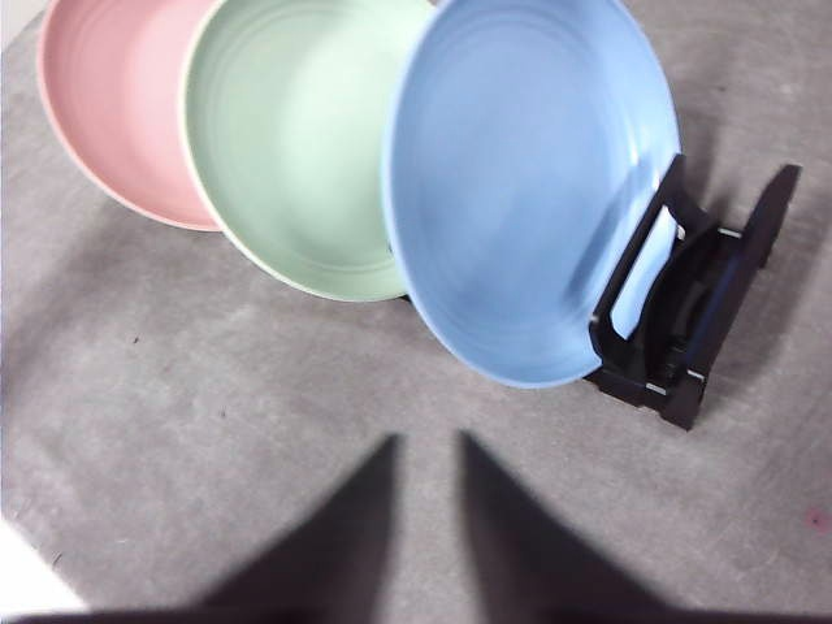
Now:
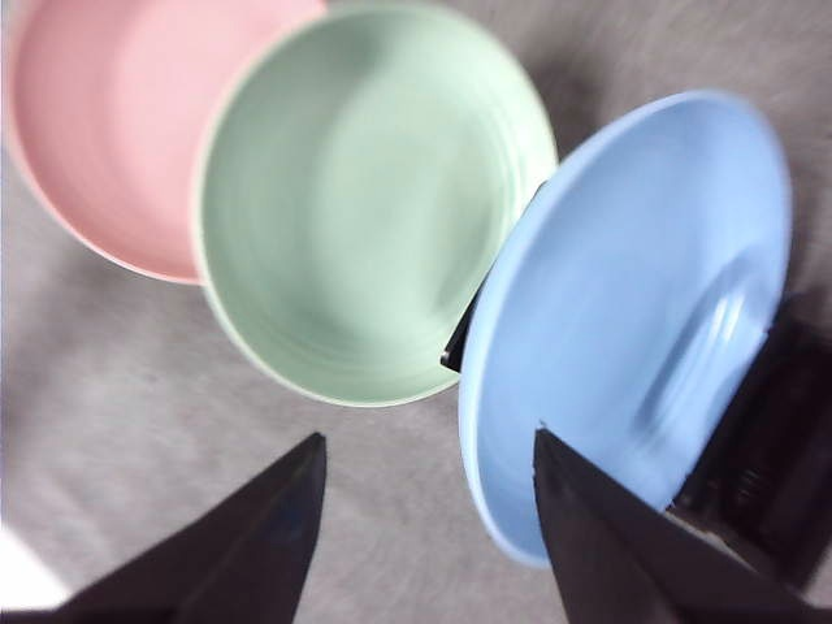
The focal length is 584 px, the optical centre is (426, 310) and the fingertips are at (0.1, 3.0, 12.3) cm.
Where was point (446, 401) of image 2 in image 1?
[404, 327]
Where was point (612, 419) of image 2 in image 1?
[543, 289]
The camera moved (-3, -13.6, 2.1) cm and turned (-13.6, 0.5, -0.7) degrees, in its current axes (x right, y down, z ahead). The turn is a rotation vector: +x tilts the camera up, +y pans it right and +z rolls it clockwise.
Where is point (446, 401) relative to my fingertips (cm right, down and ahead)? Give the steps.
Same point in image 1: (404, 327)
Lens distortion: small
With the camera's turn undone = (404, 327) rotated by (13.6, -0.5, 0.7) degrees = (399, 186)
Parallax in y = 186 − 401 = -215 px
Pixels from centre = 186 − 310 = -124 px
Depth = (focal length × move down − pixels from centre × move ahead) / parallax = (584 × (-13.6) − (-124) × 2.1) / (-215) = (-7942.4 − (-260.4)) / (-215) = -7682 / (-215) = 35.7 cm
Right of the camera = (x − centre x) × depth / focal length = (446 − 426) × 35.7 / 584 = 1.2 cm
Down from the camera = (y − centre y) × depth / focal length = (401 − 310) × 35.7 / 584 = 5.6 cm
From the fingertips = (right, down, depth) − fingertips = (1.2, 5.6, 35.7) − (0.1, 3.0, 12.3) = (1.1, 2.6, 23.4) cm
Would closing now pinch that exact spot? no
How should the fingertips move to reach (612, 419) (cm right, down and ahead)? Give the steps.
Same point in image 1: (543, 289)
Lens distortion: small
With the camera's turn undone = (543, 289) rotated by (13.6, -0.5, 0.7) degrees = (543, 148)
Parallax in y = 148 − 419 = -271 px
Pixels from centre = 148 − 310 = -162 px
Depth = (focal length × move down − pixels from centre × move ahead) / parallax = (584 × (-13.6) − (-162) × 2.1) / (-271) = (-7942.4 − (-340.2)) / (-271) = -7602.2 / (-271) = 28.1 cm
Right of the camera = (x − centre x) × depth / focal length = (612 − 426) × 28.1 / 584 = 8.9 cm
Down from the camera = (y − centre y) × depth / focal length = (419 − 310) × 28.1 / 584 = 5.2 cm
From the fingertips = (right, down, depth) − fingertips = (8.9, 5.2, 28.1) − (0.1, 3.0, 12.3) = (8.8, 2.2, 15.8) cm
Would closing now pinch that exact spot? no
